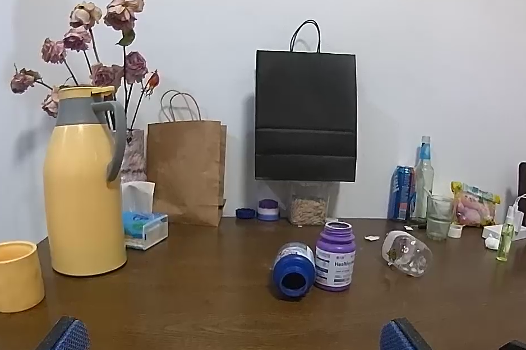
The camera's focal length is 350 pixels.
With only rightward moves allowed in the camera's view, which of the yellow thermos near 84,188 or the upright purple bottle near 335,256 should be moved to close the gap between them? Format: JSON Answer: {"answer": "the yellow thermos"}
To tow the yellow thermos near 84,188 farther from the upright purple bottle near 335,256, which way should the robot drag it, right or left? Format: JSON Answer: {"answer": "left"}
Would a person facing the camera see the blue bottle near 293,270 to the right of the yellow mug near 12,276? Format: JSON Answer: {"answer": "no"}
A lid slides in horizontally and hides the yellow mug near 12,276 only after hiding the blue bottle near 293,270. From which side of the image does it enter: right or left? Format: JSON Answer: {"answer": "right"}
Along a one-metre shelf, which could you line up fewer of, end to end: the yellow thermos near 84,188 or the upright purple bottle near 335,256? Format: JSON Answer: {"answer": "the yellow thermos"}
